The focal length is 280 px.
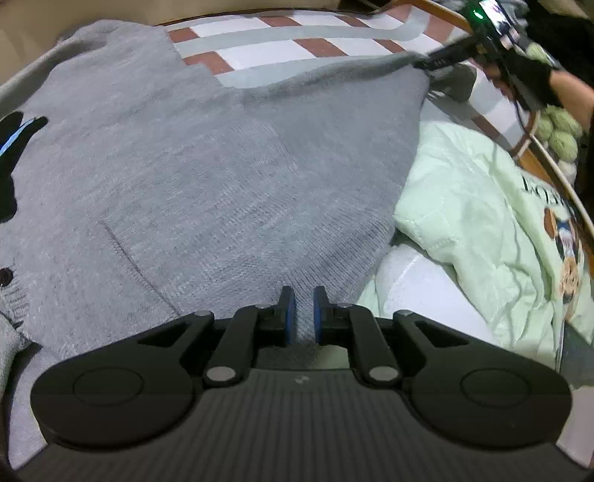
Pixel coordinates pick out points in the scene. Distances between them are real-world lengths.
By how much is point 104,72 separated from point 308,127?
0.28 meters

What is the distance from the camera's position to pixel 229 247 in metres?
0.18

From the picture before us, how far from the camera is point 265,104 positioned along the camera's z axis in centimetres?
26.2

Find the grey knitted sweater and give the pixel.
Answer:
[222, 178]

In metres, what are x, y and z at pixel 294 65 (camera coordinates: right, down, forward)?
(-0.008, -0.230, 0.337)

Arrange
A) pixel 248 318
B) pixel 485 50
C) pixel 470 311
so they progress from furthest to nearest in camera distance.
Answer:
pixel 485 50 > pixel 470 311 > pixel 248 318

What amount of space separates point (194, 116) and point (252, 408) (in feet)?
0.83

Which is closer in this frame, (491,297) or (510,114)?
(491,297)

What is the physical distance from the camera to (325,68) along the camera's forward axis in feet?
0.99

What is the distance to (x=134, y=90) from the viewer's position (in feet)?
0.77

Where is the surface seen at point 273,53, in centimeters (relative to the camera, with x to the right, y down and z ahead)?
(-3.9, -26.2, 34.6)

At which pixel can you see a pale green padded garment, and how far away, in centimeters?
(482,230), 19.0 centimeters

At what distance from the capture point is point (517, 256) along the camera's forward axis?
201 millimetres

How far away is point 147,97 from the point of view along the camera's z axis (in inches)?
9.20

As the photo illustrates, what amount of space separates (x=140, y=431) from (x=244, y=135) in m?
0.23

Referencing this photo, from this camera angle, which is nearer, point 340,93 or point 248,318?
point 248,318

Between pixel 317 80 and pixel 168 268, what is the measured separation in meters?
0.26

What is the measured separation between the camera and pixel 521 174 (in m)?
0.25

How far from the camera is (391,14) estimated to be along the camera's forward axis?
55.8cm
